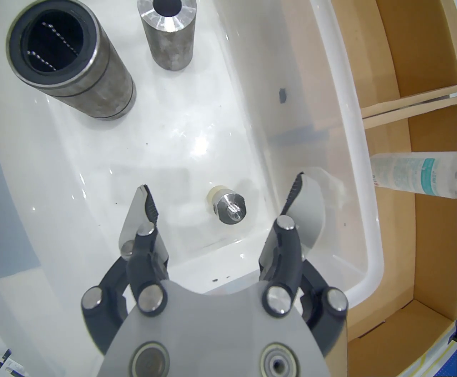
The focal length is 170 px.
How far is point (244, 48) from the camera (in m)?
0.140
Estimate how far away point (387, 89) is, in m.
0.194
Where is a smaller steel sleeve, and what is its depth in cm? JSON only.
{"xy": [170, 32], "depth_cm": 10.7}
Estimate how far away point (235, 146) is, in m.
0.173
